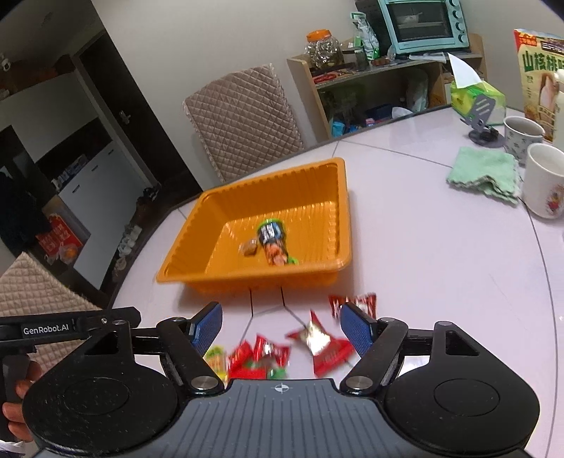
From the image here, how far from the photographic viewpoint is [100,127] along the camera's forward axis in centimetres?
228.8

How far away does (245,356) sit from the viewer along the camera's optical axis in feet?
0.888

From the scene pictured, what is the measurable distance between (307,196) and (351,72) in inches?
29.07

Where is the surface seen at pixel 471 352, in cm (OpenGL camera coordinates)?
(6.2, -3.6, -6.4)

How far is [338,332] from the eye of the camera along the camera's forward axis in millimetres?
280

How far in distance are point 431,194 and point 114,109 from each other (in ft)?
10.898

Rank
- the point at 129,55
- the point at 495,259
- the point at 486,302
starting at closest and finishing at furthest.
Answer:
the point at 486,302
the point at 495,259
the point at 129,55

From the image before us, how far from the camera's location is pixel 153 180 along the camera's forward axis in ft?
9.856

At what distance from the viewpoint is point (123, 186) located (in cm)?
250.3

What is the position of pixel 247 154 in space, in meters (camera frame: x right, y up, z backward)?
(-0.161, 0.416, -1.171)

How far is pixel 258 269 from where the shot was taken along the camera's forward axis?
29.6 cm

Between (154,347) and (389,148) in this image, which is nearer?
(154,347)

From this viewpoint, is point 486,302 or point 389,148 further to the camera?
point 389,148

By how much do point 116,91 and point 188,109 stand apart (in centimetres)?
221.5

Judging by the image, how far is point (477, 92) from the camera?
1.246 ft

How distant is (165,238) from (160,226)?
7.8cm

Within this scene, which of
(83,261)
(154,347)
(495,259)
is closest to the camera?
(154,347)

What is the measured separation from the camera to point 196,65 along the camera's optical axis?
1.048m

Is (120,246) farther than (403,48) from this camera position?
Yes

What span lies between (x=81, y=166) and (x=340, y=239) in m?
2.795

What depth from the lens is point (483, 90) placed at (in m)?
0.369

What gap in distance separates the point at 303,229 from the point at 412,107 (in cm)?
110.3

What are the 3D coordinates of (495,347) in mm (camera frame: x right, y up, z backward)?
(220, -107, -187)
